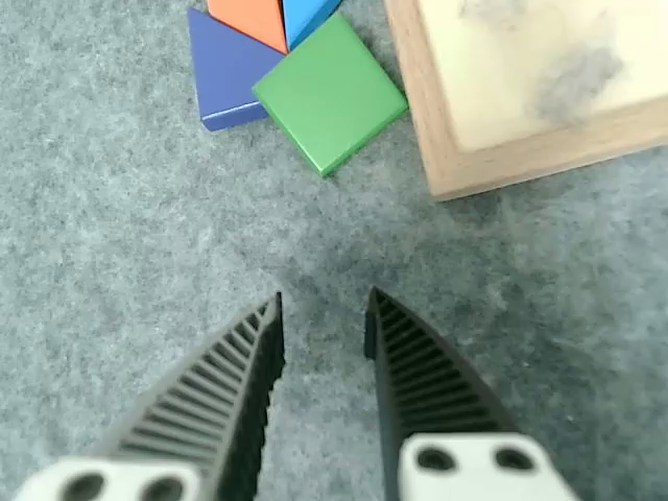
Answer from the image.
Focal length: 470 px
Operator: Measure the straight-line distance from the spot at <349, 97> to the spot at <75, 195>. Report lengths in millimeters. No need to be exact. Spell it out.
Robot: One hundred eight millimetres
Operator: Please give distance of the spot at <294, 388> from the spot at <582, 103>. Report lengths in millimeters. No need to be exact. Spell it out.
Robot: One hundred seventeen millimetres
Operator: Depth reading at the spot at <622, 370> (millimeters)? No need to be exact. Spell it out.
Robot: One hundred twenty-four millimetres
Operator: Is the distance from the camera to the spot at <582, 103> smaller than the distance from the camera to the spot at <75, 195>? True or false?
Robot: True
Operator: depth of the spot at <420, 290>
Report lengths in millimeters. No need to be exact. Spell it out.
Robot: One hundred forty millimetres
